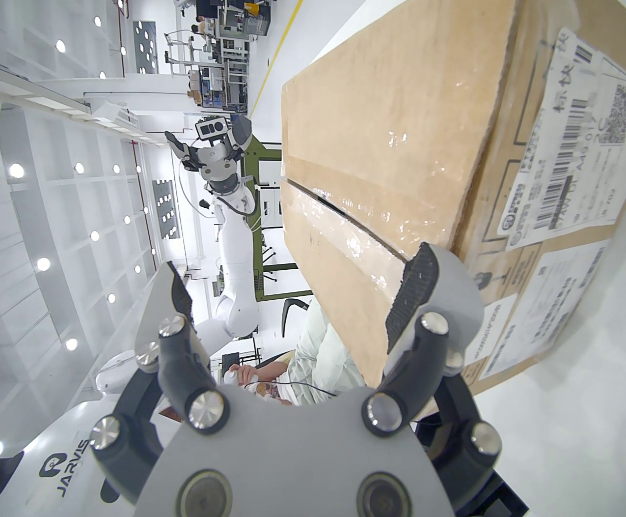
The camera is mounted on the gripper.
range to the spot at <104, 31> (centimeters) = 385.4
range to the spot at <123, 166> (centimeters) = 530.2
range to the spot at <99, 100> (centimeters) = 376.1
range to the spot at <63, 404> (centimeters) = 331.0
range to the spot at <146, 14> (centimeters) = 427.0
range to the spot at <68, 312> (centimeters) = 362.8
